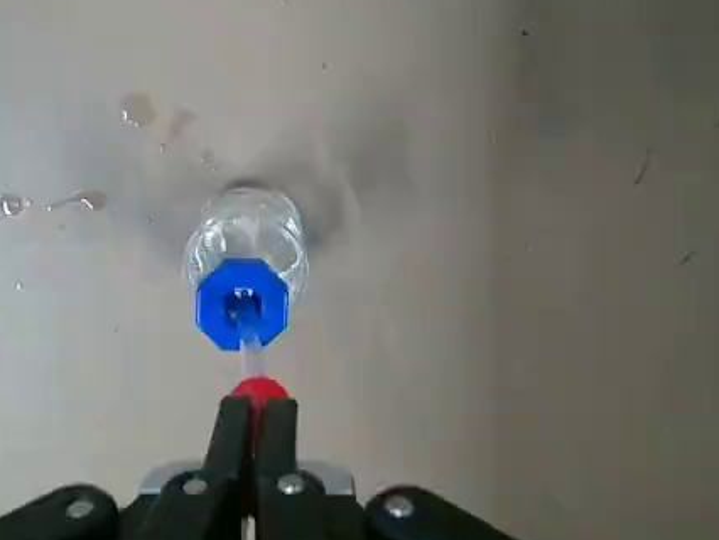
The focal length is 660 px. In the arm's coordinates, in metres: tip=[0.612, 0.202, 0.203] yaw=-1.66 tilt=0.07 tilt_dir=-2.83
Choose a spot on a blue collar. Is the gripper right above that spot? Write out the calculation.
Blue collar: at (245, 302)
Spot straight below the gripper: (268, 303)
Gap right in the picture ≈ -0.009 m
Gap up in the picture ≈ -0.001 m
Picture right, in the arm's axes = (cos(yaw), sin(yaw)) = (cos(-1.66), sin(-1.66)) = (-0.089, -0.996)
Picture up, in the arm's axes = (-sin(yaw), cos(yaw)) = (0.996, -0.089)
Move = gap right × picture right + gap up × picture up = -0.009 × (-0.089, -0.996) + (-0.001) × (0.996, -0.089) = (0.000, 0.009) m
New position = tip + move = (0.612, 0.202) + (0.000, 0.009) = (0.612, 0.211) m
Length of the move = √(0.000² + 0.009²) = 0.009 m
Lined up (within 0.02 m)? 0.009 < 0.02, so yes
